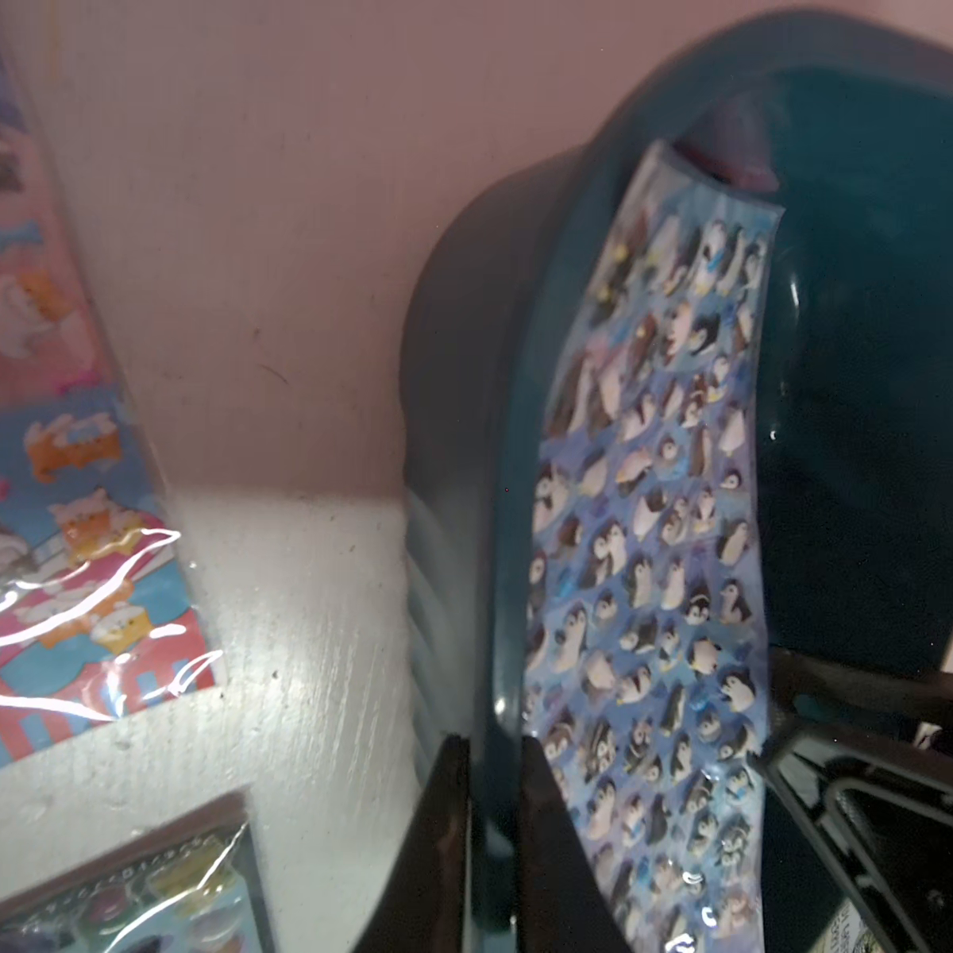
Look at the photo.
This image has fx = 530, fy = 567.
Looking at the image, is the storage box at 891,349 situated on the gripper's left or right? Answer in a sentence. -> With respect to the fingers, the storage box at 891,349 is located on the right.
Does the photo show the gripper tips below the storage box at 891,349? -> Yes.
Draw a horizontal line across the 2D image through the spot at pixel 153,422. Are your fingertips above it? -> No.
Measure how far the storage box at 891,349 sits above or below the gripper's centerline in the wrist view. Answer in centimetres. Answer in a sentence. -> The up/down offset of the storage box at 891,349 from the tool axis, in the gripper's frame, is 5.0 centimeters up.
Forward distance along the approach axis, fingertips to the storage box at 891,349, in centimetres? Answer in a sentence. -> Measured along the approach axis, the fingertips are short of the storage box at 891,349 by 8.0 centimeters.
